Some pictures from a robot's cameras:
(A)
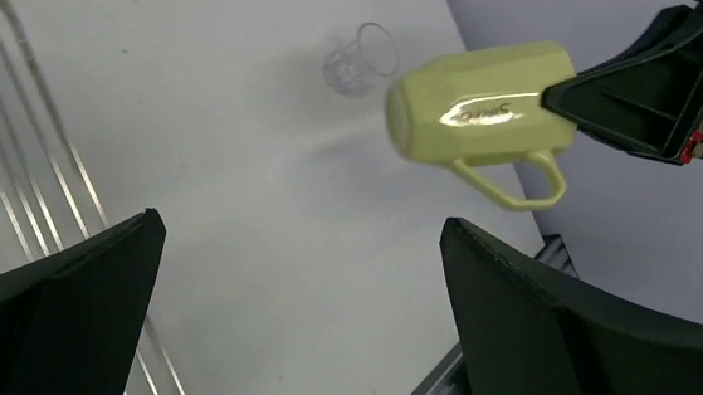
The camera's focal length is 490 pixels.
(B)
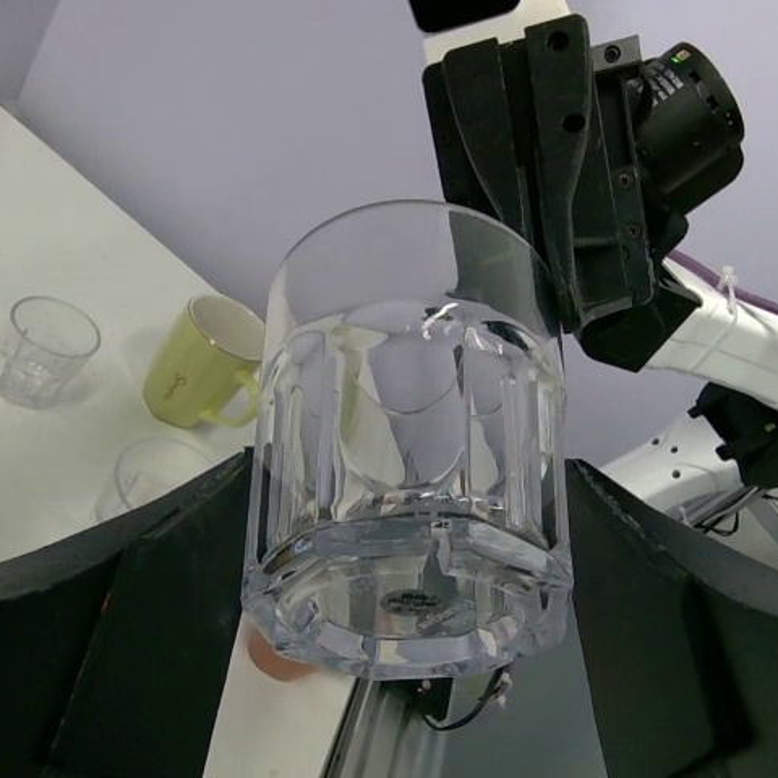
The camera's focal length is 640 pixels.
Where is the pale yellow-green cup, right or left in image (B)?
left
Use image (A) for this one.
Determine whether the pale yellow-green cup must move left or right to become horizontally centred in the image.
left
